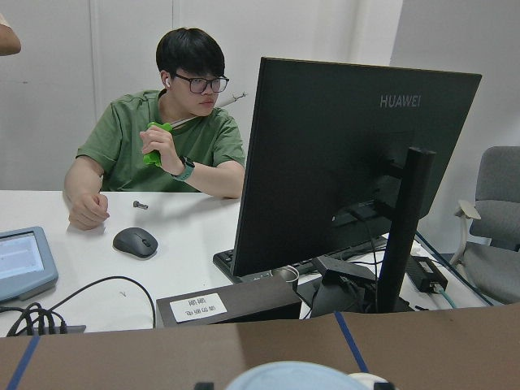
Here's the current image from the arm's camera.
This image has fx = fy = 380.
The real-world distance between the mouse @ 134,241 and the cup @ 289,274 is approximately fourteen inches.
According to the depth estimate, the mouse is thirty-two inches from the camera.
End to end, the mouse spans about four inches.
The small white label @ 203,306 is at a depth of twenty-three inches.
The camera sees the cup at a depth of twenty-nine inches.
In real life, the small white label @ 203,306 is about three inches long.
